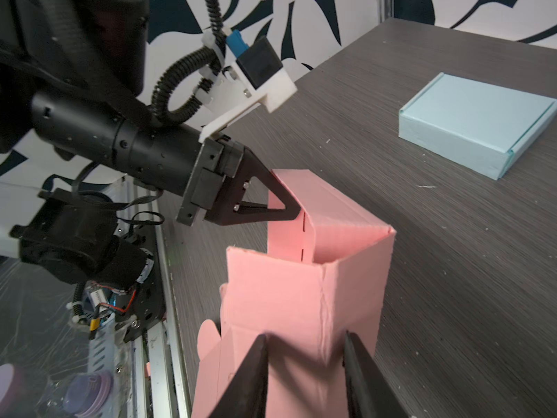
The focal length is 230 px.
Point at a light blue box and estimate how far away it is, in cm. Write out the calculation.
Location: (476, 122)
Edges: (468, 167), (486, 83)
Size in pixels = √((486 − 468)² + (167 − 83)²) = 86 px
Actual size ≈ 11.8 cm
Distance from the camera = focal length × actual size / size in pixels = 230 × 11.8 / 86 = 31.6 cm
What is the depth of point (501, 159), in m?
0.270
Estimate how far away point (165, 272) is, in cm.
37.2
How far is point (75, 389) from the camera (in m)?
0.270
